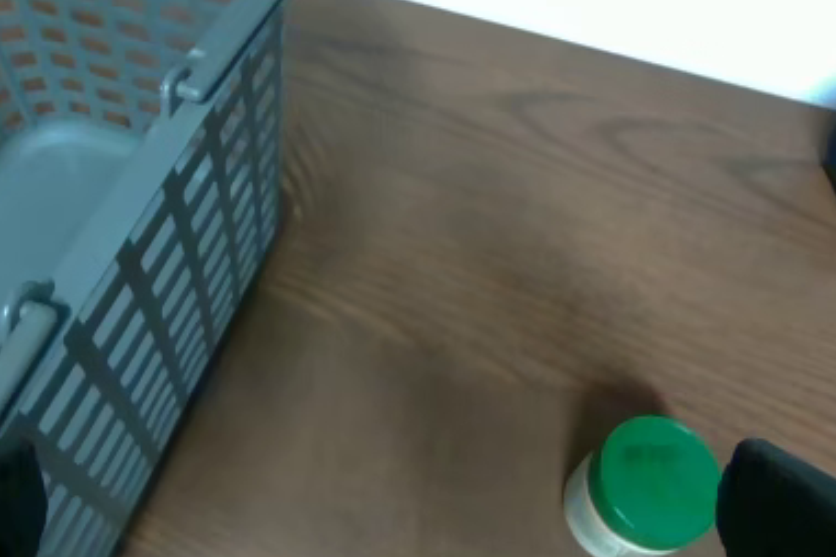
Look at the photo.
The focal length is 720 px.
Query: Shift needed to aim at the green-lidded jar, excluding any forward motion?
Result: Move 5.5 in to the right and 8.5 in down.
Query: Report the distance the green-lidded jar lies ahead of the fingertips along the gripper's heading.
Result: Roughly 8.0 in ahead of the tips.
